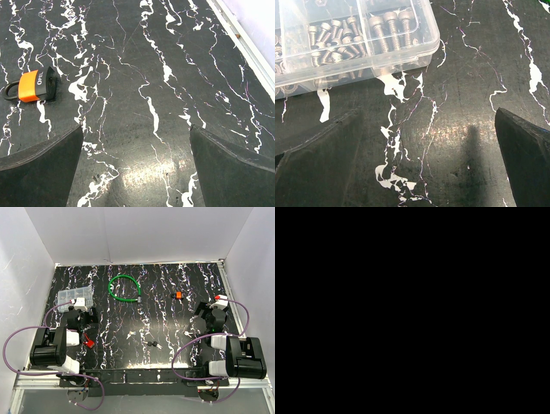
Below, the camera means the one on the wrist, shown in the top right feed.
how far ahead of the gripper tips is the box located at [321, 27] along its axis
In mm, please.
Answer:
Roughly 51 millimeters
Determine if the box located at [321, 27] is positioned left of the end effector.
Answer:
Yep
